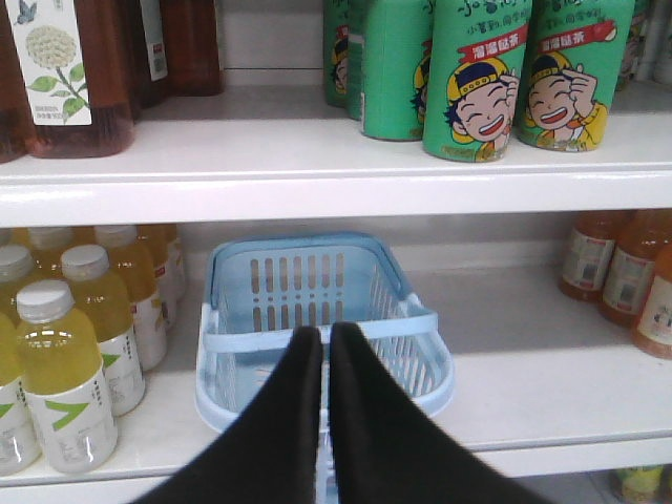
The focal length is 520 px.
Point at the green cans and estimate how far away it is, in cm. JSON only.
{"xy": [478, 79], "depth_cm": 36.2}
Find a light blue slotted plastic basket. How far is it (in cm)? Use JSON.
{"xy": [295, 281], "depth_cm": 61.4}
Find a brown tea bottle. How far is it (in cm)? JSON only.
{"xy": [68, 74], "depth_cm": 36.3}
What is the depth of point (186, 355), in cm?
63.6
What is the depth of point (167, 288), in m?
0.65
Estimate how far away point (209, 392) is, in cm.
38.0
